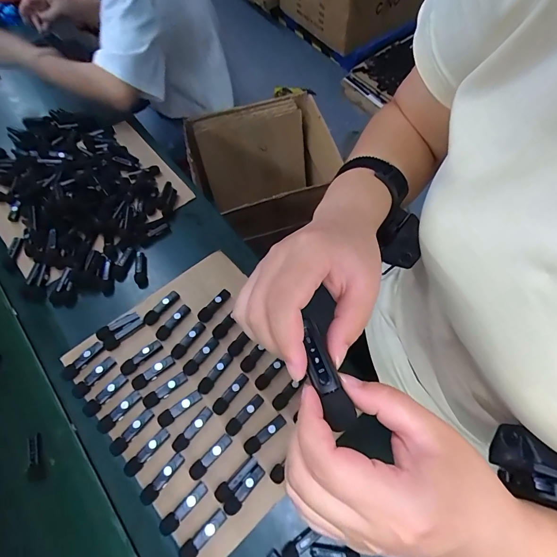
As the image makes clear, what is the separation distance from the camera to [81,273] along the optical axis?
2.018ft

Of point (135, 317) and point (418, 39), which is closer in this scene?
point (418, 39)

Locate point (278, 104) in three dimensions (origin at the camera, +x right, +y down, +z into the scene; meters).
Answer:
(0.001, -0.480, 0.960)

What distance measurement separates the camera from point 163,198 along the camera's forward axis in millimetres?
725

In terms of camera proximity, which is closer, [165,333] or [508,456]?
[508,456]

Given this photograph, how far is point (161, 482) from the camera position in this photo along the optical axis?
0.439m

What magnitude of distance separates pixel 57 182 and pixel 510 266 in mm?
732

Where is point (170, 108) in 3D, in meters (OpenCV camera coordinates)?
(-0.301, -0.473, 0.969)

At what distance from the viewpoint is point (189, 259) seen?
0.686 metres

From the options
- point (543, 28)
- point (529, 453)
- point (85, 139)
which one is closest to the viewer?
point (543, 28)

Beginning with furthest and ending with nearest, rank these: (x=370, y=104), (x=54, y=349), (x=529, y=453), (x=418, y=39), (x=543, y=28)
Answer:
(x=370, y=104) > (x=54, y=349) > (x=418, y=39) > (x=529, y=453) > (x=543, y=28)

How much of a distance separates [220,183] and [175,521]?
852mm

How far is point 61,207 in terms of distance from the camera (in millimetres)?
635

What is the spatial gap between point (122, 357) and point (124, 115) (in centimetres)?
67.2

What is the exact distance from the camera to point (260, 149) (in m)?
1.024

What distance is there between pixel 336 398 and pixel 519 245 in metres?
0.137

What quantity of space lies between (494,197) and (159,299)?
480mm

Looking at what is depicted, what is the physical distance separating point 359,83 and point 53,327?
163.9cm

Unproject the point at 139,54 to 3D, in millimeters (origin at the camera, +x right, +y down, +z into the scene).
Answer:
(-288, -463, 720)

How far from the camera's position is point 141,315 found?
0.541 meters

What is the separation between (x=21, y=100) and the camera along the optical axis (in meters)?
0.856

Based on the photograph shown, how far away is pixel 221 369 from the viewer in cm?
51.0

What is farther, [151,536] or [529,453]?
[151,536]
